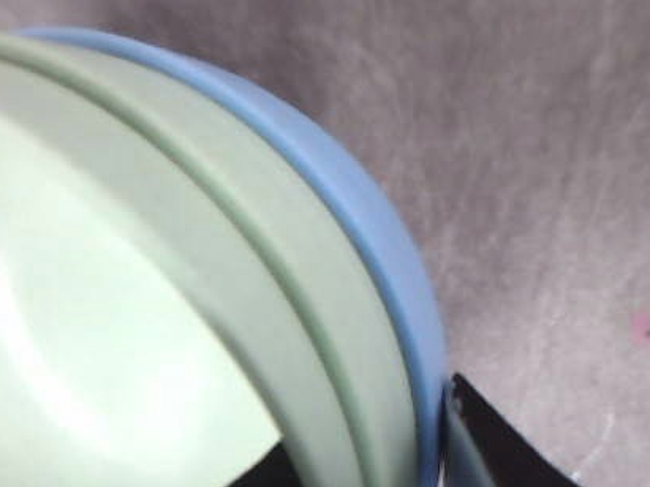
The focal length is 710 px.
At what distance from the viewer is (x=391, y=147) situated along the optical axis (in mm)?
191

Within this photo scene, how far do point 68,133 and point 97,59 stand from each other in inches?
0.83

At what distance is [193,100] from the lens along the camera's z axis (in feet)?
0.349

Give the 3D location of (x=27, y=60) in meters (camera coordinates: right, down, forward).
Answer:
(-0.038, -0.024, 0.098)

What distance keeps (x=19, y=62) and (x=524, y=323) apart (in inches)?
5.30

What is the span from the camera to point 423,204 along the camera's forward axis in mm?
190

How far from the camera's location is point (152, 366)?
160mm

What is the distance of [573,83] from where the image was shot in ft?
0.581

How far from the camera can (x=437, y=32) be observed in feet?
0.609

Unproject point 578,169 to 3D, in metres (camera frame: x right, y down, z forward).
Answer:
(0.065, -0.019, 0.179)

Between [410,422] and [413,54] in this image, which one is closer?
[410,422]

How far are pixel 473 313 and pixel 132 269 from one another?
89 mm

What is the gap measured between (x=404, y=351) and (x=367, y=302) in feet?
0.040

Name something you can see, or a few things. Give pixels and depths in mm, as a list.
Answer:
- green rims (342, 359): 93 mm

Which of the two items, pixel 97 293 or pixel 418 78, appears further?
pixel 418 78

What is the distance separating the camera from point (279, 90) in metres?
0.198

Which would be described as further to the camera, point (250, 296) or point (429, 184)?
point (429, 184)

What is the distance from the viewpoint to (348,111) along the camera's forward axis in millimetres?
193
